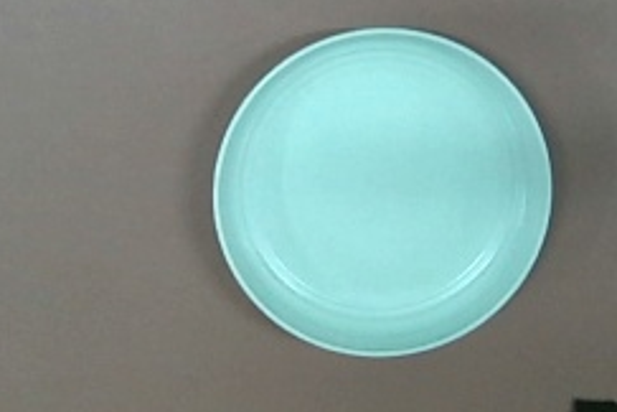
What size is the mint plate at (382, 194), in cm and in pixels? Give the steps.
True size ~ 19.9 cm
Opposite edges: (214, 193), (552, 193)
Apparent size = 552 - 214 = 338 px
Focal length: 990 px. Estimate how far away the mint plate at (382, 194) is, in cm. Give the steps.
Distance = focal length * true size / apparent size = 990 * 19.9 / 338 = 58.3 cm
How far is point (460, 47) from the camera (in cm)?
56.3
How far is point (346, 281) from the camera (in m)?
0.61
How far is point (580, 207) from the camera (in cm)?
61.5
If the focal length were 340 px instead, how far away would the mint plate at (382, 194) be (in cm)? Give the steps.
Distance = focal length * true size / apparent size = 340 * 19.9 / 338 = 20.0 cm
